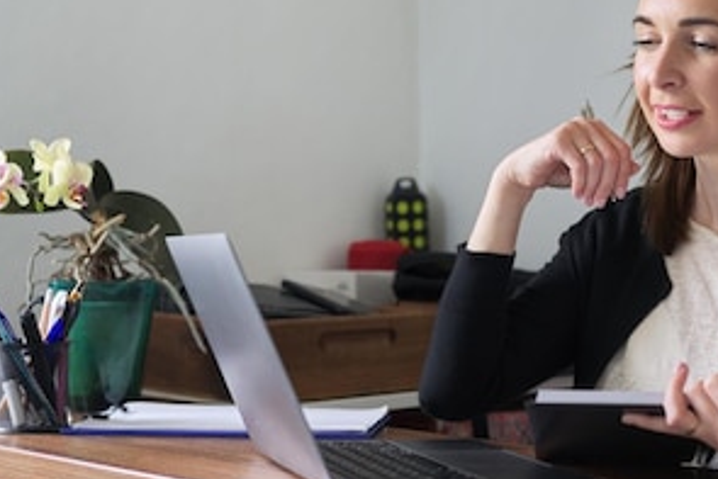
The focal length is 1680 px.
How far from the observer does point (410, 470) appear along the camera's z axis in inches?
56.5

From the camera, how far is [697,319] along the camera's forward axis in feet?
5.88

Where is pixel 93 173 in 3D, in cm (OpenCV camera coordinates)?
(-35, -9, 222)

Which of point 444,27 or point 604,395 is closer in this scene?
point 604,395

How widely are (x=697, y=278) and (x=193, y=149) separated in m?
1.18

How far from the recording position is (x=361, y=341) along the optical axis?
8.21 feet

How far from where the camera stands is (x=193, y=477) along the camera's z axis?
150 centimetres

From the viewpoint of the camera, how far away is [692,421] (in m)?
1.34

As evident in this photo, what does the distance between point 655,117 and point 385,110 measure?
1.35m

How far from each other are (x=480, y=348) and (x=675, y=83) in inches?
14.2

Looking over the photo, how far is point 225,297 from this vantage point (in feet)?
4.59

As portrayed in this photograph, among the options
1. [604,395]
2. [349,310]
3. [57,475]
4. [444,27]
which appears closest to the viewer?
[604,395]

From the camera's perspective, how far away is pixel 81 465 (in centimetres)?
163

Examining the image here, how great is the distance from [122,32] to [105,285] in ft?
2.47

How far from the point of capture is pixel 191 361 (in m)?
2.32

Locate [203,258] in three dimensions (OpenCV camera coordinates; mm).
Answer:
(-131, 16, 1421)

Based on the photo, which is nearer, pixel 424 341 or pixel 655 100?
pixel 655 100

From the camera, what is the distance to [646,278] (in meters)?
1.84

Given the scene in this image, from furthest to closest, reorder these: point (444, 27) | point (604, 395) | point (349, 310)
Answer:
point (444, 27) → point (349, 310) → point (604, 395)

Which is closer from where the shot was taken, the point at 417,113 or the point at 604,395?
the point at 604,395

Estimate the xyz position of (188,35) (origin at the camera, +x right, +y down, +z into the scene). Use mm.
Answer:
(-280, -337, 2780)

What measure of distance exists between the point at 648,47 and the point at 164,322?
2.87ft

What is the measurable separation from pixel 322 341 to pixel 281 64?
658mm
